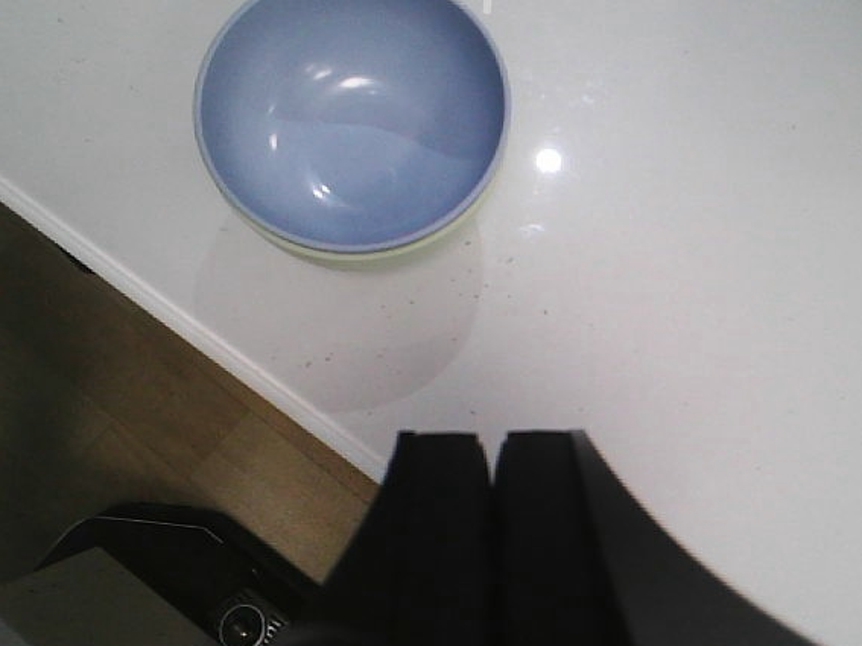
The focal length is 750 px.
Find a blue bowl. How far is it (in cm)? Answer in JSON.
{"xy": [350, 113], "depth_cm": 37.7}
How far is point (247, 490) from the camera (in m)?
1.04
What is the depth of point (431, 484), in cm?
9.8
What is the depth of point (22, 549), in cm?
100.4
